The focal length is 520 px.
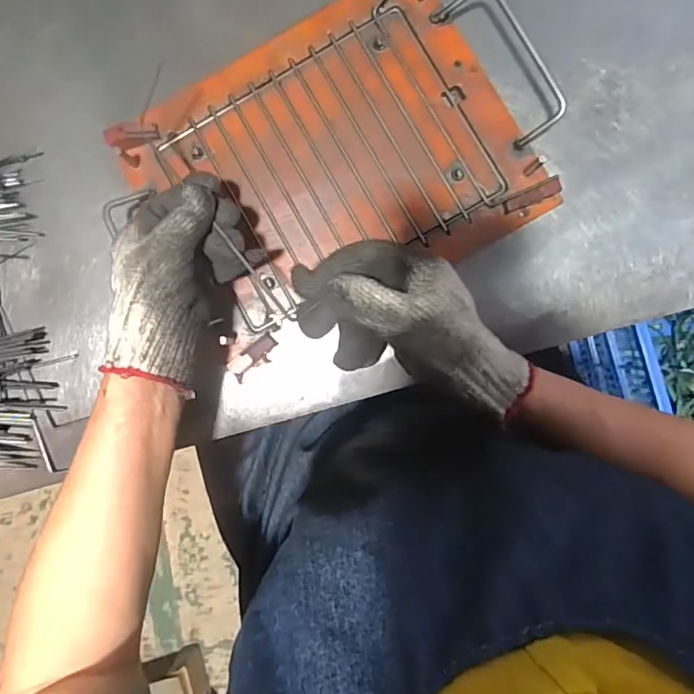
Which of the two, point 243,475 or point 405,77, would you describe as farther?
point 243,475

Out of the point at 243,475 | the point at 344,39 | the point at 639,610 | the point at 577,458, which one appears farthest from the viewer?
the point at 243,475

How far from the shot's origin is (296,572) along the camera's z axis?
0.284 m

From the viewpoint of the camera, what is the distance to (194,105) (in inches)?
16.88

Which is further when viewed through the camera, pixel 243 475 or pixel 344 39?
pixel 243 475

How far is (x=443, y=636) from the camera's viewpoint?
23.7 centimetres

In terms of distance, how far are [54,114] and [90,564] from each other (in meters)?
0.385

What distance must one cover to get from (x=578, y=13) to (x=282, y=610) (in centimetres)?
49.9

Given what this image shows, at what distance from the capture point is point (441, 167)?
1.402ft

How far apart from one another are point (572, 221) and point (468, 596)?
12.68 inches

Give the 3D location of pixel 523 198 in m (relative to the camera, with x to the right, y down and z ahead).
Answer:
(0.138, -0.120, 0.412)

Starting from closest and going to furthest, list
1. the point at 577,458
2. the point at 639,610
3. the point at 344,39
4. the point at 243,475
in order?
the point at 639,610 < the point at 577,458 < the point at 344,39 < the point at 243,475

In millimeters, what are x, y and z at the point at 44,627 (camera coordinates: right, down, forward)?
(-172, 157, 299)

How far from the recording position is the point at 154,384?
0.328 meters

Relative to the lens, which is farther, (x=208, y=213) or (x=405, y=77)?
(x=405, y=77)

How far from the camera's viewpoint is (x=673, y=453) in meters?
0.329

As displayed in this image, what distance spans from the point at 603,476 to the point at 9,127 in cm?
55.2

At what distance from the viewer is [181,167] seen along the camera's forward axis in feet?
1.417

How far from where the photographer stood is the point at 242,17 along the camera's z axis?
0.445 m

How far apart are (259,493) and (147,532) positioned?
214 mm

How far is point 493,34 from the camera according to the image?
0.437 meters

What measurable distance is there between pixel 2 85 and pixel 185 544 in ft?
3.293

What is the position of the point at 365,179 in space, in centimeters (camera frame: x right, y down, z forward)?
(1.4, -14.4, 43.2)
